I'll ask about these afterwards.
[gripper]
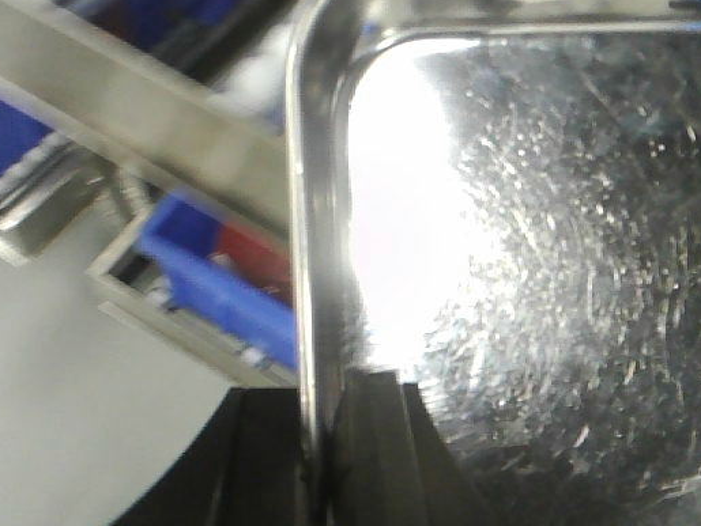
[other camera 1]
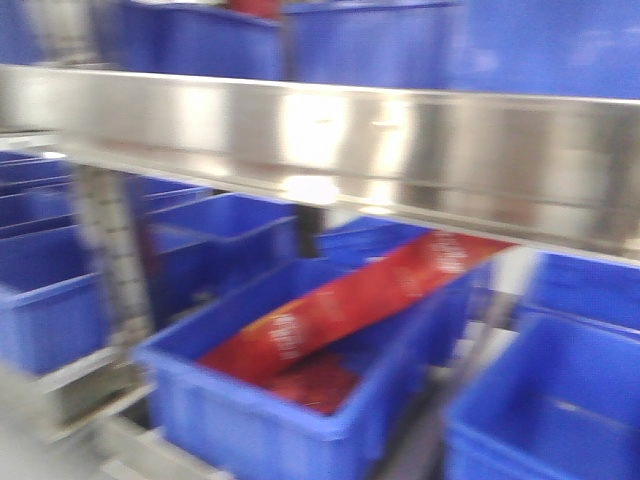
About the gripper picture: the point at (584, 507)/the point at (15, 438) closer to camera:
point at (584, 507)
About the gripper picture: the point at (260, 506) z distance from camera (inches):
3.3
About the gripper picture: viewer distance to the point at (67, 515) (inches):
42.4
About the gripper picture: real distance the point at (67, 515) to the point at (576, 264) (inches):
44.6
